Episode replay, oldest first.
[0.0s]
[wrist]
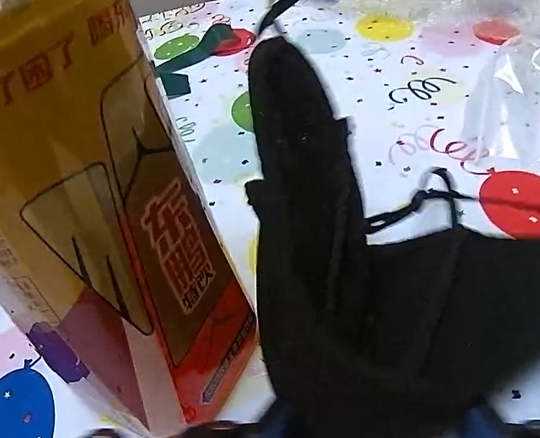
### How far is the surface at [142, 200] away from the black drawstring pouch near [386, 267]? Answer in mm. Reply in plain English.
Close to 104 millimeters.

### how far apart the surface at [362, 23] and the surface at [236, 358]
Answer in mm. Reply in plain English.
Close to 275 millimeters.

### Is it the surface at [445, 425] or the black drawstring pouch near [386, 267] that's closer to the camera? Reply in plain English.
Going with the surface at [445, 425].

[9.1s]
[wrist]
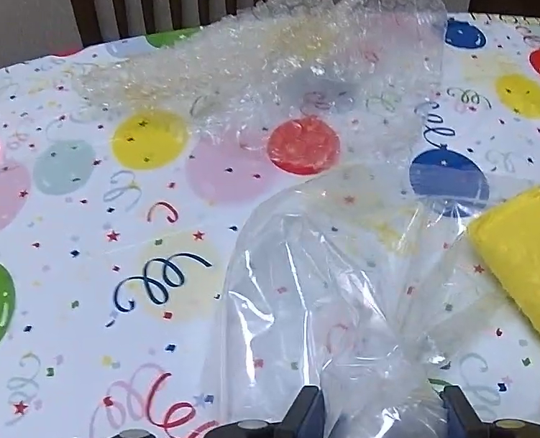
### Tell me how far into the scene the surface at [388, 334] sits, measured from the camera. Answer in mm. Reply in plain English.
Somewhere near 171 millimeters.

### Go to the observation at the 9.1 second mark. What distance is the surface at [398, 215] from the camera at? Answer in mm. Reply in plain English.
About 223 millimeters from the camera.

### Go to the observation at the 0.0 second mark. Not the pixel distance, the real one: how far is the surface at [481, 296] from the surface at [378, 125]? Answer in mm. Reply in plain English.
It comes to 121 millimeters.

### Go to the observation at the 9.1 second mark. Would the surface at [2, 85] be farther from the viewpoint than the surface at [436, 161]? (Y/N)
Y

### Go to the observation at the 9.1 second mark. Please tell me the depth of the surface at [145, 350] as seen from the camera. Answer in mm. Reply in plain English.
Depth: 188 millimeters.

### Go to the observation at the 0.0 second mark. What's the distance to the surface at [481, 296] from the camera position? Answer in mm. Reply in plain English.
About 175 millimeters.

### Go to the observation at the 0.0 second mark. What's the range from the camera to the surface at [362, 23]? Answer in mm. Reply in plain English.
About 360 millimeters from the camera.

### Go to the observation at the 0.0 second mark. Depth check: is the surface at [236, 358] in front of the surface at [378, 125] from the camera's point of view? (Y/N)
Y

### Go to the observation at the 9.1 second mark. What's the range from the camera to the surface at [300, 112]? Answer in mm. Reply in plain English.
It's roughly 269 millimeters from the lens.

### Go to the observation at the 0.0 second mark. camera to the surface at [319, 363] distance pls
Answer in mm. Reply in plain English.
Its depth is about 124 millimeters.

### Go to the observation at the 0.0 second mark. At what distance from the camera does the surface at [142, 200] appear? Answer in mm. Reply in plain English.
The depth is 118 millimeters.

